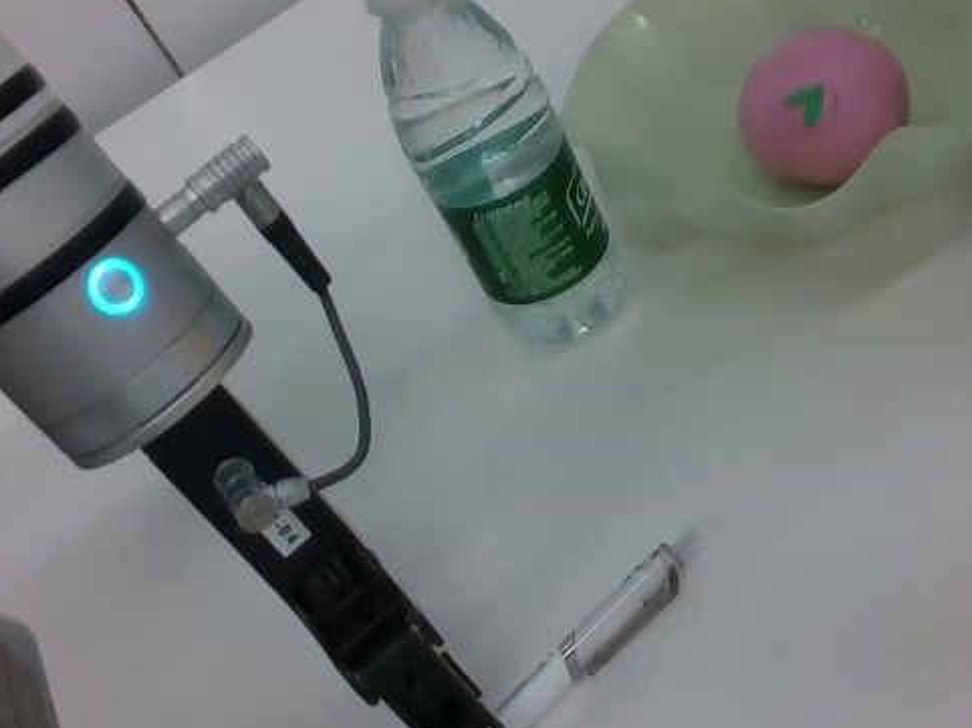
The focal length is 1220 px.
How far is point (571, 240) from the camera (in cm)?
48.5
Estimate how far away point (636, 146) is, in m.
0.548
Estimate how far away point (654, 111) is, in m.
0.567
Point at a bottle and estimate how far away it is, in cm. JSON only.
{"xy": [476, 122], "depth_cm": 45.0}
